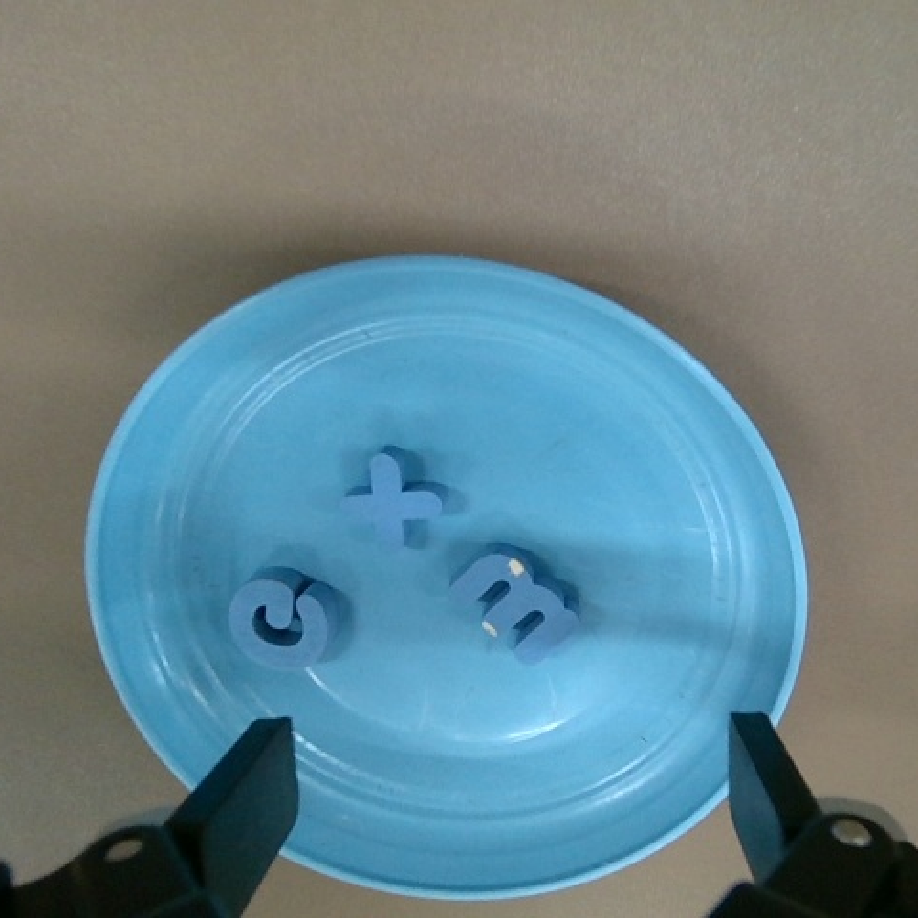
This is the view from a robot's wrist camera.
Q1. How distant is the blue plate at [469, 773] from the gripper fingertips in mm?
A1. 89

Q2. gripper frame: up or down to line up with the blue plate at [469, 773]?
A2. down

